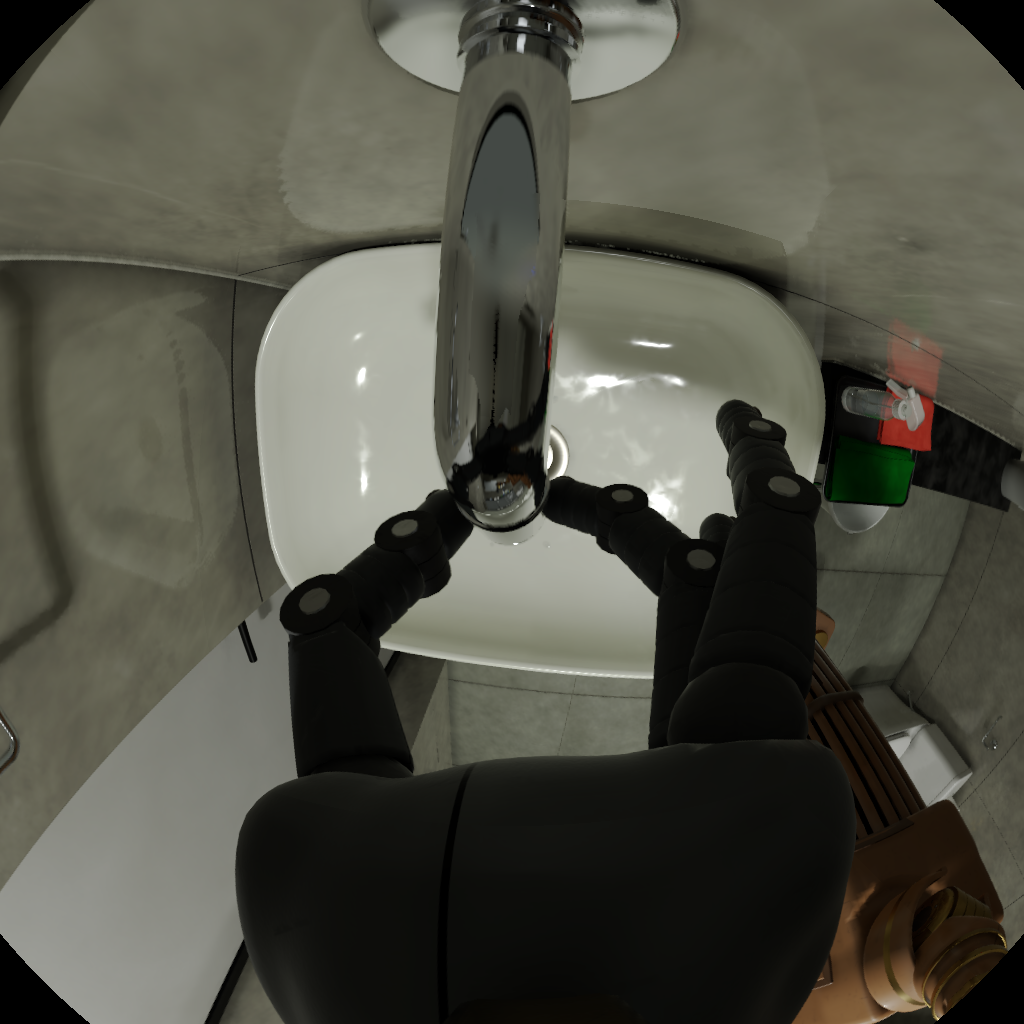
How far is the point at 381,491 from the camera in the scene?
411 millimetres

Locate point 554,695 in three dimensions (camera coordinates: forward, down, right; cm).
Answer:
(150.2, 74.5, 17.3)

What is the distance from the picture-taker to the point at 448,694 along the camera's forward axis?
5.115 feet

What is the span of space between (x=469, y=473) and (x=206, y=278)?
375mm

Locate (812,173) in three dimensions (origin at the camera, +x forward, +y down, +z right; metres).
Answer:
(0.084, -0.134, 0.119)

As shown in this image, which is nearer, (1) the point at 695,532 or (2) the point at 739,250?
(2) the point at 739,250

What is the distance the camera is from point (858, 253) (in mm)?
129

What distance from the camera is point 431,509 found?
120mm

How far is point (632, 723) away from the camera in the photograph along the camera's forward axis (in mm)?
1524

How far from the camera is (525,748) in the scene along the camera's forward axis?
1.641m

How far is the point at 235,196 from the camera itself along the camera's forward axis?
0.129 meters

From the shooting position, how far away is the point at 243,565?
0.367 meters

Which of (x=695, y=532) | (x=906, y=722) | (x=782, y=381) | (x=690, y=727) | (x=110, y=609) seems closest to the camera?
(x=690, y=727)

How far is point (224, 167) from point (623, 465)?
38.8 centimetres

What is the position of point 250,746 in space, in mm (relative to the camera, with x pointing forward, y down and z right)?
(567, 456, -509)

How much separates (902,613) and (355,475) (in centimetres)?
225.1

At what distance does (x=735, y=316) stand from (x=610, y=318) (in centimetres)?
10.9

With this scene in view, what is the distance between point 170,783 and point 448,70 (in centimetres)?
79.4

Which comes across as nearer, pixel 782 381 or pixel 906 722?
pixel 782 381

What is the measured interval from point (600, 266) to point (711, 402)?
0.564 feet

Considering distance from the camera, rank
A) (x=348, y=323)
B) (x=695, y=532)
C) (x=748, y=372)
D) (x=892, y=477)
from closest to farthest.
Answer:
(x=748, y=372), (x=348, y=323), (x=695, y=532), (x=892, y=477)

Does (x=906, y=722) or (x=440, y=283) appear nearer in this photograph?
(x=440, y=283)

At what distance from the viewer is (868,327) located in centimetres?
24.4
